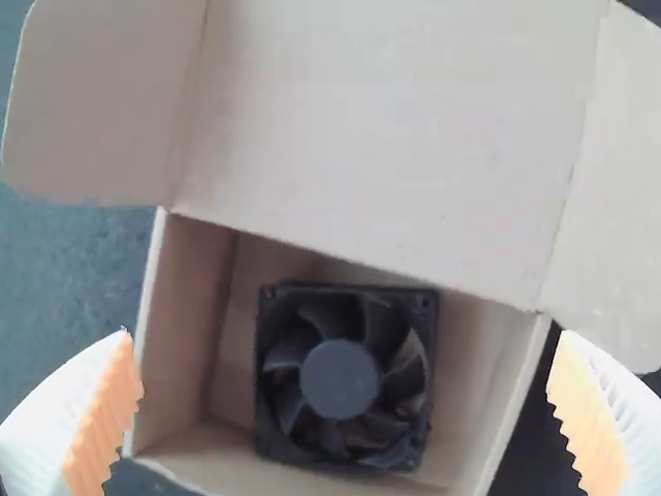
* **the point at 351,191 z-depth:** 21.6 cm
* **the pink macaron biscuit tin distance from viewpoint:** not in the image
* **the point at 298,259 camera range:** 32.3 cm
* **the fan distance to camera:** 28.9 cm
